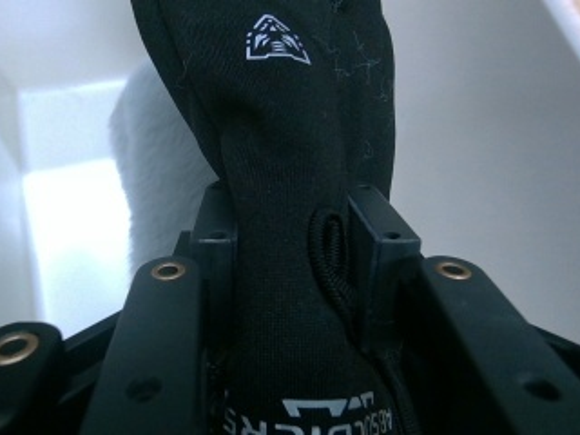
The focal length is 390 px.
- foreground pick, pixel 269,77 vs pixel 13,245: Pixel 269,77
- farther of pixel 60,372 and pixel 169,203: Pixel 169,203
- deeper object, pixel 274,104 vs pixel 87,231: Pixel 87,231
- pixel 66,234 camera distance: 211 mm
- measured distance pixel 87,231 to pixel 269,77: 168 mm
